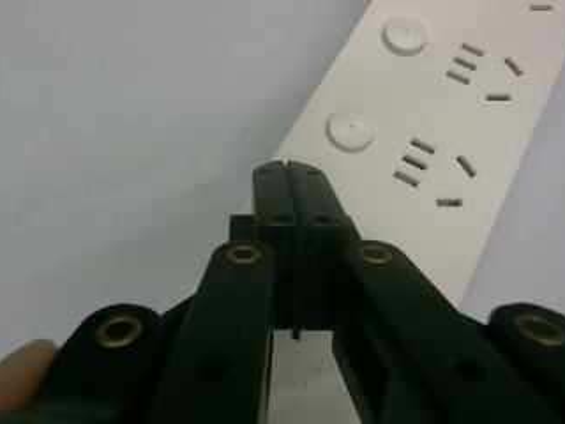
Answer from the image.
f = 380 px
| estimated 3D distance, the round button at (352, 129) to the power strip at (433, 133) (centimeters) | 2.7 |
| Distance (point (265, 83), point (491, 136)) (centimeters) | 9.1 |
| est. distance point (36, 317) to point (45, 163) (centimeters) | 6.2 |
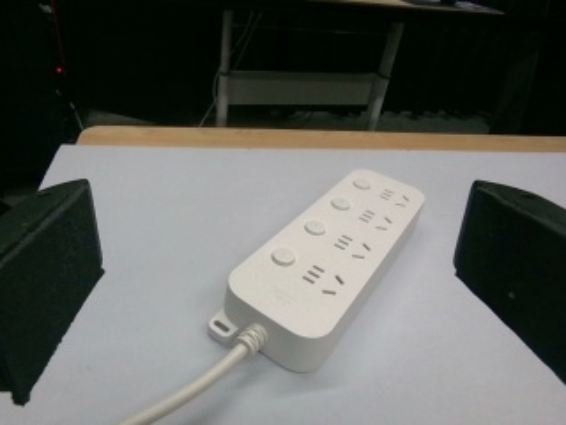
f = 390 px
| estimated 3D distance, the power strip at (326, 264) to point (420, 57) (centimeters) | 265.2 |
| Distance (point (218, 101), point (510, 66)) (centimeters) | 117.9 |
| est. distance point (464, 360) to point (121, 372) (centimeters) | 20.3 |
